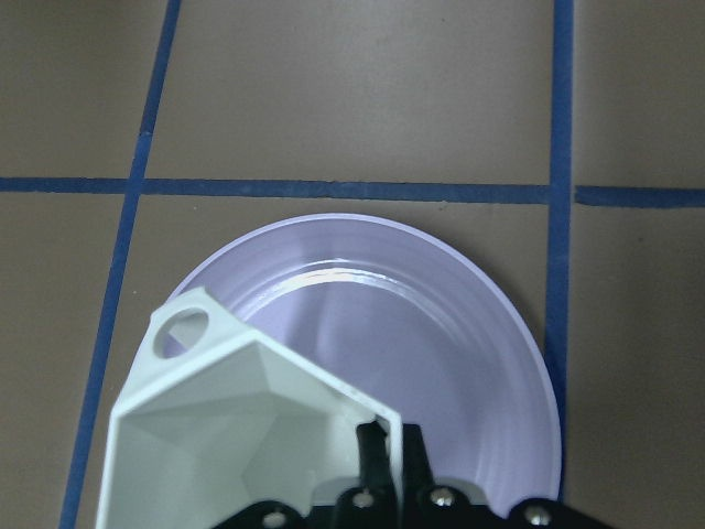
How far away from the viewer does the spot at pixel <382, 333> sit?

approximately 24.7 cm

What distance is the spot at pixel <351, 42> from the camera at?

approximately 29.2 cm

Where along the depth axis is the spot at pixel <593, 367>, counting from the camera?

approximately 22.8 cm

Of the spot at pixel <50, 312> and the spot at pixel <351, 229>, which one is farther from the camera?

the spot at pixel <50, 312>

